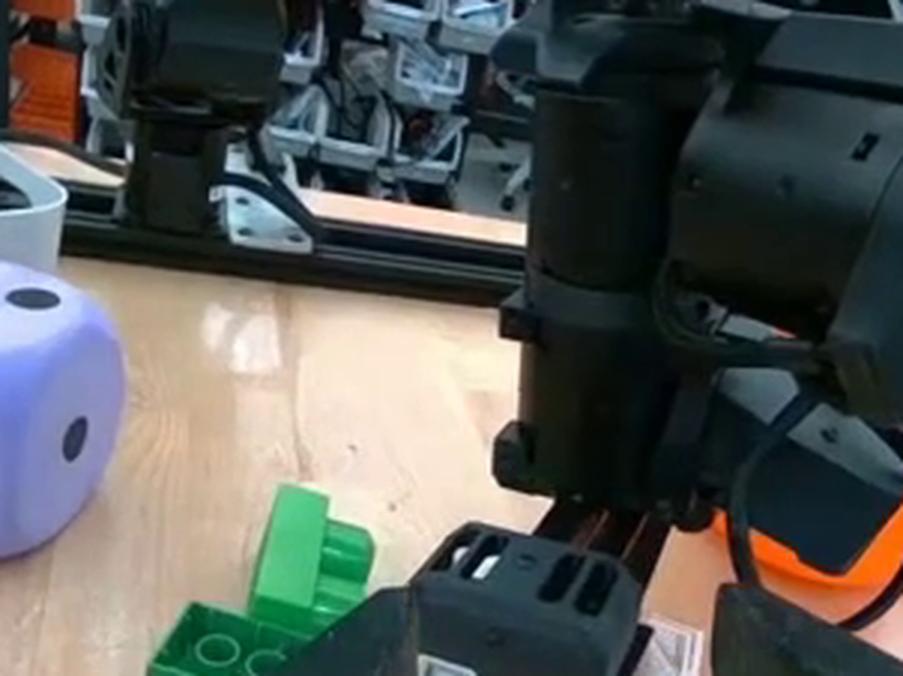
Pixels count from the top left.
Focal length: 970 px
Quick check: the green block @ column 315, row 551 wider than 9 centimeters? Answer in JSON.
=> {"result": false}
